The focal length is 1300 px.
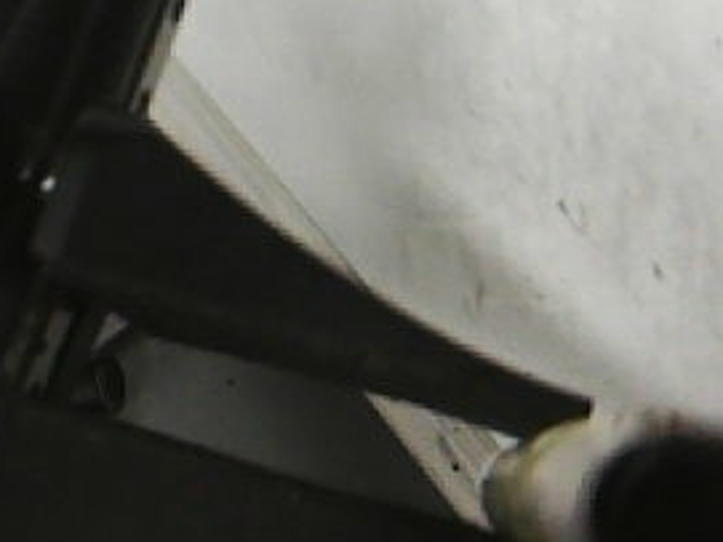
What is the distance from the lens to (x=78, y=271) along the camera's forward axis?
0.533ft

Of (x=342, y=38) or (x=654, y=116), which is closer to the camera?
(x=654, y=116)

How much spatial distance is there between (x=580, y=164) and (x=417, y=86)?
5.1cm

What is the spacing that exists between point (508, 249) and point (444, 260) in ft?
0.071

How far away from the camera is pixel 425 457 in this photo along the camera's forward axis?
0.975 ft

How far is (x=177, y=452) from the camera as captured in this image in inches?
6.35

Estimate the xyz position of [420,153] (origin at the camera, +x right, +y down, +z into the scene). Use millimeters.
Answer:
(13, -26, 288)

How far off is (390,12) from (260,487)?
15.4 cm

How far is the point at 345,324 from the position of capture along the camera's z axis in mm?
164

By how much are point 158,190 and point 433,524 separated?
0.054 metres

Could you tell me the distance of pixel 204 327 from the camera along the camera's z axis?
0.543 feet

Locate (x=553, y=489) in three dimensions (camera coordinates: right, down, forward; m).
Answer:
(0.021, 0.024, 0.142)

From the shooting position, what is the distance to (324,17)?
0.309m

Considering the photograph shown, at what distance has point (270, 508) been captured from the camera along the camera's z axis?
0.530ft

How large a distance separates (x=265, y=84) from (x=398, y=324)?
7.15 inches

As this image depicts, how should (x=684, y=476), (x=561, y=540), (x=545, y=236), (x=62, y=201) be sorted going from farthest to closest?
(x=545, y=236) → (x=62, y=201) → (x=561, y=540) → (x=684, y=476)

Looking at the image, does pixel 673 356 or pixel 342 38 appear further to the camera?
pixel 342 38

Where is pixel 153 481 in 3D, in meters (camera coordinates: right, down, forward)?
(-0.025, 0.025, 0.160)

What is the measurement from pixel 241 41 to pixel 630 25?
13.5 cm

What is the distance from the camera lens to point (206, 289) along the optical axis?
163 millimetres

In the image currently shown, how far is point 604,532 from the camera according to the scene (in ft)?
0.327

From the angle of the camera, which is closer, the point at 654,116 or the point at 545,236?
the point at 654,116

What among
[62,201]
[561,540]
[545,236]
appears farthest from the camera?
[545,236]
